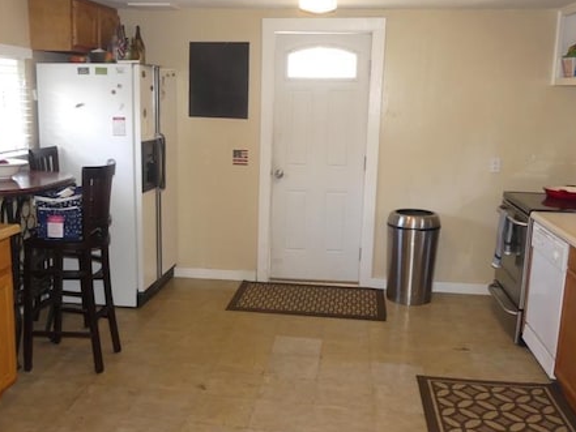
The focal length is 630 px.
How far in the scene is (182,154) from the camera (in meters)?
5.31

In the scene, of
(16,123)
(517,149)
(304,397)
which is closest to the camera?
(304,397)

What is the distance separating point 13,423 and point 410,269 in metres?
3.08

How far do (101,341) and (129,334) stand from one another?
213 mm

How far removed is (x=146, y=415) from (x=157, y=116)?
243 cm

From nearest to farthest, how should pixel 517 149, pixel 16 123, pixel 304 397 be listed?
pixel 304 397 → pixel 16 123 → pixel 517 149

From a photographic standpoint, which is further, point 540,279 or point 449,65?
point 449,65

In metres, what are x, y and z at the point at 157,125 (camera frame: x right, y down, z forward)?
(-0.99, -0.68, 4.77)

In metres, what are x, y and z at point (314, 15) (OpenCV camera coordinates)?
(0.20, -1.56, 4.97)

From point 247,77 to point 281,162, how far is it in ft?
2.44

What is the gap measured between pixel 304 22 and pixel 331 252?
189cm

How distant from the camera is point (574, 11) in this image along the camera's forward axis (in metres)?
4.56

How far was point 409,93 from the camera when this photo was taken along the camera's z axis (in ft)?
16.6

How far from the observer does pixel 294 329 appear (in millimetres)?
4363

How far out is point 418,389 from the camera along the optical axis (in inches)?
138

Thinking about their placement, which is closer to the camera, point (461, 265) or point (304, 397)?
point (304, 397)

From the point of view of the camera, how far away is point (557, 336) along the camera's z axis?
3.50 m

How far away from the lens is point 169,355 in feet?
12.5

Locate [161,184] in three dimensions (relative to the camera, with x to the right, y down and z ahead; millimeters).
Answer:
(-993, -245, 4907)

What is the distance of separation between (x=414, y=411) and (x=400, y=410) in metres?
0.07

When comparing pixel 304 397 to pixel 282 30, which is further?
pixel 282 30

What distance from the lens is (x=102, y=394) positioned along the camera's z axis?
3.28 meters

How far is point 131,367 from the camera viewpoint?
3.63 m
